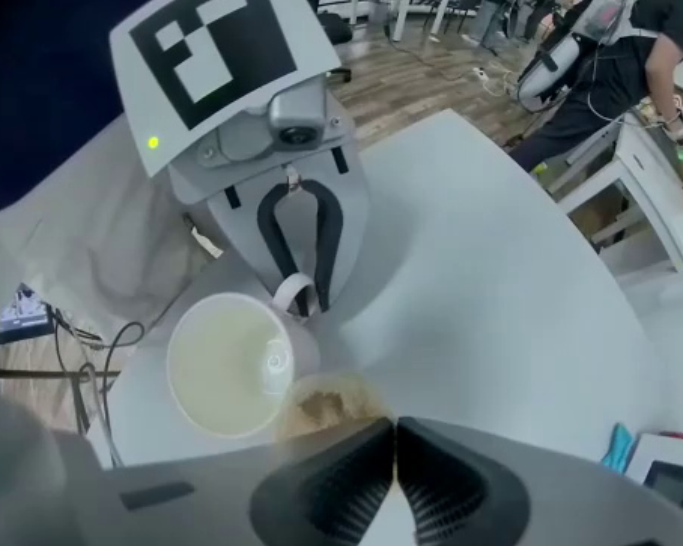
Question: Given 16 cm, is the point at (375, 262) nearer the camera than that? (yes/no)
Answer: No

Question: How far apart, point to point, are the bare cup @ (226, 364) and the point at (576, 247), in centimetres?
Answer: Around 44.7 cm

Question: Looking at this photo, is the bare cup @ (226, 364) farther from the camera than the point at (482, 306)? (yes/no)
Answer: No

